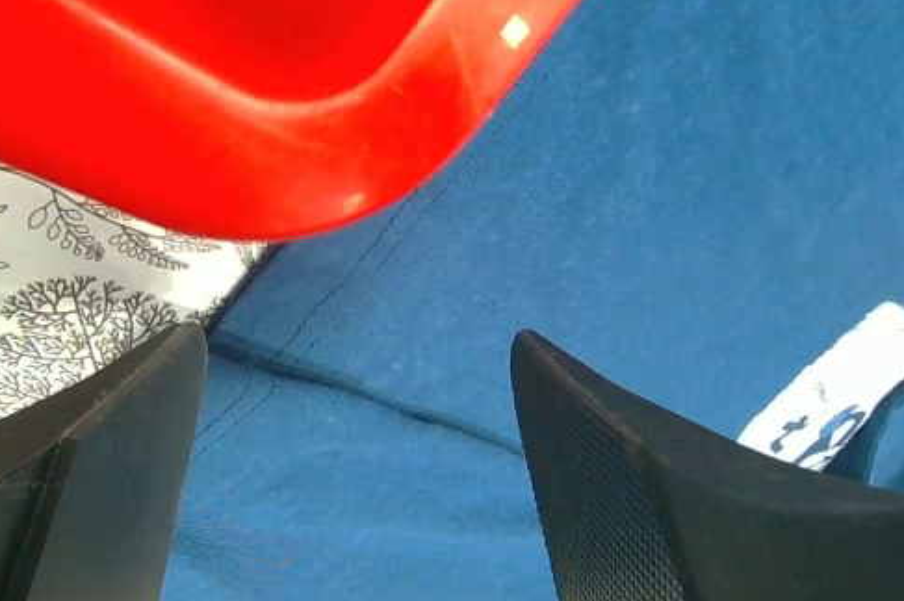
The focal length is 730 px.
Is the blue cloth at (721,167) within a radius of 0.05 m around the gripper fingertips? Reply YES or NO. NO
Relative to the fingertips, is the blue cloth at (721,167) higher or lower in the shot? higher
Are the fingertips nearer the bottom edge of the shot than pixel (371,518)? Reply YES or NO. NO
